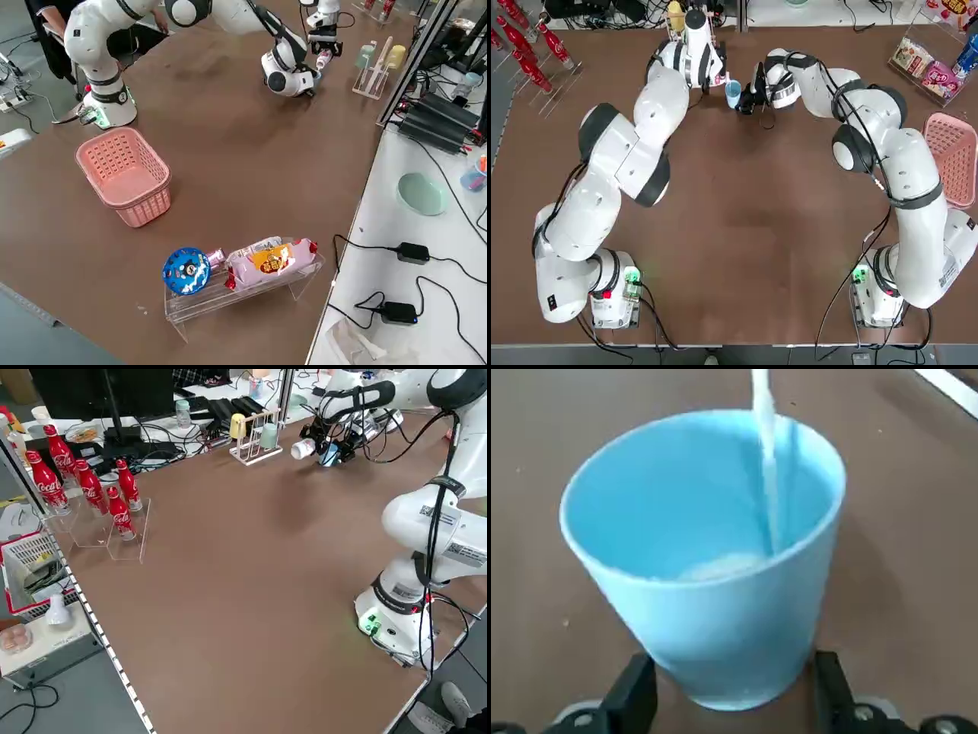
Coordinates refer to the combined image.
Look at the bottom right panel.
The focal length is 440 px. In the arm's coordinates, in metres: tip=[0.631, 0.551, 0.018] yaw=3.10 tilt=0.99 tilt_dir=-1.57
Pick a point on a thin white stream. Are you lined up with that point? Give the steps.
Thin white stream: pixel (762, 434)
Going straight down, the gripper lands at: (740, 682)
Error right in the image ≈ 0.015 m
Error up in the image ≈ 0.033 m
Image right, in the arm's axes = (cos(yaw), sin(yaw)) = (cos(3.10), sin(3.10)) = (-0.999, 0.042)
Image up, in the arm's axes = (-sin(yaw), cos(yaw)) = (-0.042, -0.999)
Move = error right · image right + error up · image up = 0.015 · (-0.999, 0.042) + 0.033 · (-0.042, -0.999) = (-0.016, -0.032) m
Target = tip + move = (0.631, 0.551) + (-0.016, -0.032) = (0.615, 0.519) m
Distance to move = √((-0.016)² + (-0.032)²) = 0.036 m
Lined up (within 0.02 m)? 0.036 ≥ 0.02, so no
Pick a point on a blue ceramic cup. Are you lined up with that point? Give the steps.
Blue ceramic cup: pixel (705, 569)
Going straight down, the gripper lands at: (740, 682)
Error right in the image ≈ -0.013 m
Error up in the image ≈ 0.037 m
Image right, in the arm's axes = (cos(yaw), sin(yaw)) = (cos(3.10), sin(3.10)) = (-0.999, 0.042)
Image up, in the arm's axes = (-sin(yaw), cos(yaw)) = (-0.042, -0.999)
Move = error right · image right + error up · image up = -0.013 · (-0.999, 0.042) + 0.037 · (-0.042, -0.999) = (0.011, -0.038) m
Target = tip + move = (0.631, 0.551) + (0.011, -0.038) = (0.642, 0.513) m
Distance to move = √(0.011² + (-0.038)²) = 0.040 m
Lined up (within 0.02 m)? 0.040 ≥ 0.02, so no
